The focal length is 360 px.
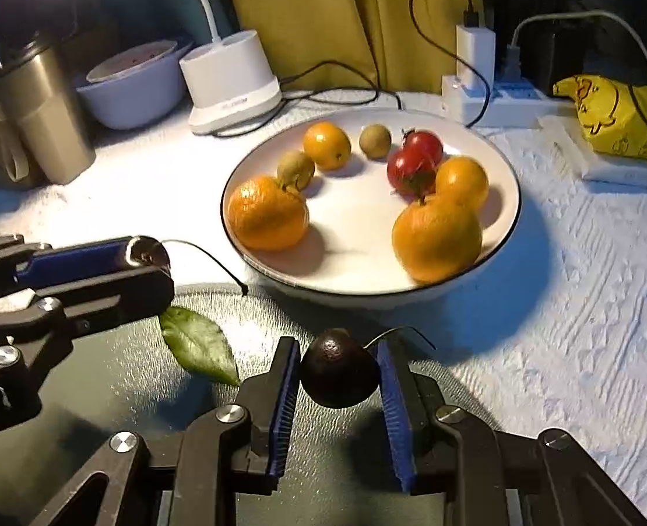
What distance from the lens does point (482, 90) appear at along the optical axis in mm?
266

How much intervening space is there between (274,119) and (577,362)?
314 mm

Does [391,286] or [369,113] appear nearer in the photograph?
[391,286]

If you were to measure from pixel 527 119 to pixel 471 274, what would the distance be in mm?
206

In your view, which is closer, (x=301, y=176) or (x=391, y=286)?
(x=391, y=286)

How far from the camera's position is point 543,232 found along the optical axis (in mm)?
184

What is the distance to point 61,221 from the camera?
0.857 ft

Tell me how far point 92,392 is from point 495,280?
219mm

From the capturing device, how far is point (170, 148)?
0.315m

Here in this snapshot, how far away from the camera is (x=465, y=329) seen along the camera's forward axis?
15.5 cm

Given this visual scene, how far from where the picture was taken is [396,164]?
0.658ft

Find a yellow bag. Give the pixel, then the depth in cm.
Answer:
[629,122], 16.9 cm

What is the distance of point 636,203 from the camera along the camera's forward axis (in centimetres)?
18.6

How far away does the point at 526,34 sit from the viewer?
242 mm

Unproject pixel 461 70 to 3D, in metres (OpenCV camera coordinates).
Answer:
(0.123, -0.173, 0.274)

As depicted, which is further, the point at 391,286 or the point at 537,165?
the point at 537,165

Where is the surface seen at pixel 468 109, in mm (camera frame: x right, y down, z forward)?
(120, -127, 263)

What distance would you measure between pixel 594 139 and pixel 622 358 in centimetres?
16.5

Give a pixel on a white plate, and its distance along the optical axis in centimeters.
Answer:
[361,250], 19.2 centimeters

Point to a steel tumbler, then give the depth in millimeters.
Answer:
(43, 116), 246 millimeters

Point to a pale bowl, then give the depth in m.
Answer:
[133, 90], 0.305 m
